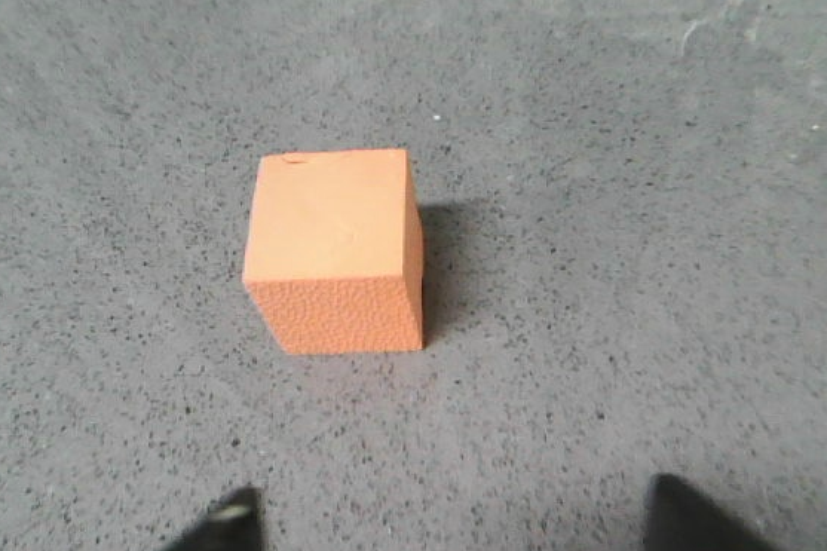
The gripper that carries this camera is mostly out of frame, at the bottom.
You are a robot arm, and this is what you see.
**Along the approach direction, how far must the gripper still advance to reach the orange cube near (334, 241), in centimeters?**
17.1 centimeters.

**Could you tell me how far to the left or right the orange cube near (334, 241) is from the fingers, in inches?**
Left by 1.9 inches.

